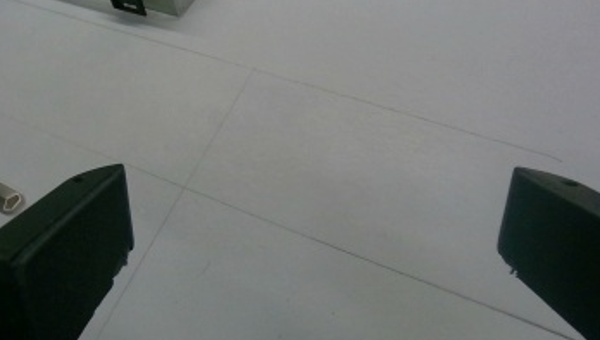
Input: Find which of point (366, 128) and point (100, 4) lies farther from the camera. Answer in a sentence.
Output: I think point (100, 4).
Input: Not the pixel distance, the real one: how far is point (87, 35) from point (100, 4)? Answer in a sentence.
Output: The distance is about 3.3cm.
Input: Depth to point (206, 38), please. Answer in a sentence.
Output: The depth is 26.2cm.
Input: How far is point (500, 25) from where the picture was taken? Tell me briefly.
Output: Estimated at 26.6cm.
Input: What's the distance to point (561, 99) from the camera position? Tell me briefly.
Output: 23.7cm from the camera.
Input: How far is point (21, 95) away from point (500, 25)? Answer in a sentence.
Output: It's about 33.3cm.
